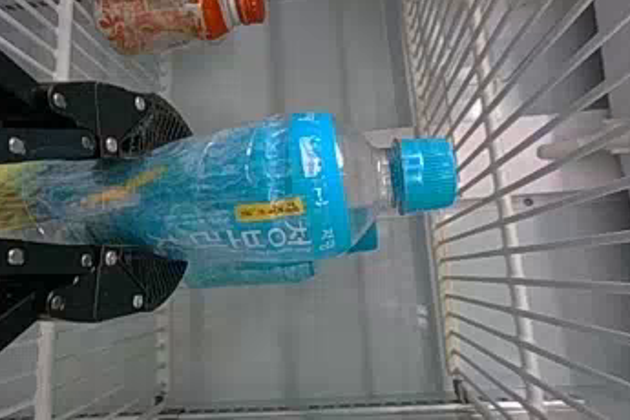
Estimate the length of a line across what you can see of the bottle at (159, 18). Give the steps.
True size ≈ 12.8 cm
Opposite edges: (97, 18), (263, 18)
Size in pixels = 263 − 97 = 166 px
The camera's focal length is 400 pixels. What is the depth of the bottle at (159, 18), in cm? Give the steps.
Depth = focal length × true size ÷ size in pixels = 400 × 12.8 ÷ 166 = 30.8 cm
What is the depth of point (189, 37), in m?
0.317
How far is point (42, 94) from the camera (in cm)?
11.9
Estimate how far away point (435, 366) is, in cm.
39.2
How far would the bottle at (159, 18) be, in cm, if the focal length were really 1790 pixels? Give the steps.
Depth = focal length × true size ÷ size in pixels = 1790 × 12.8 ÷ 166 = 138.0 cm
